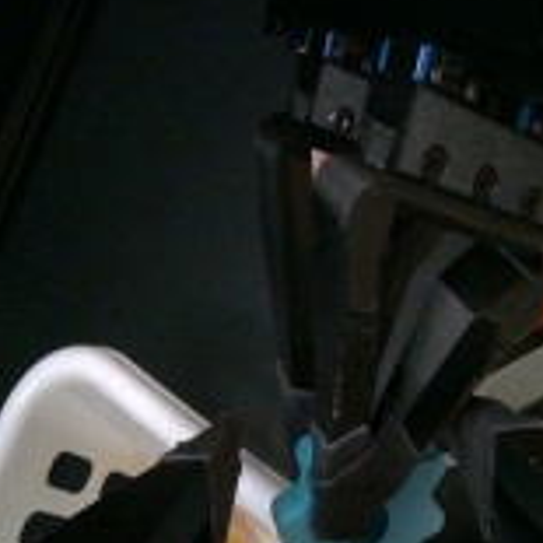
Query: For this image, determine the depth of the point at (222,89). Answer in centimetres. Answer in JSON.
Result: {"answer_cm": 41.5}
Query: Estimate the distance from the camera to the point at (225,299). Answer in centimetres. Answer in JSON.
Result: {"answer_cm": 36.6}
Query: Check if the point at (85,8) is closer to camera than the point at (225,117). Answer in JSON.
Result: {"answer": false}
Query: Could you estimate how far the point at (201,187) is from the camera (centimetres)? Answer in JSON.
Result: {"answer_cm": 39.7}
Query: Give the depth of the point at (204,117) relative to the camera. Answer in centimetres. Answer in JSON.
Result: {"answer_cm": 41.3}
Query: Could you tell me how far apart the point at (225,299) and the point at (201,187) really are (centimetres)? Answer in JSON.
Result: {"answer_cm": 6.8}
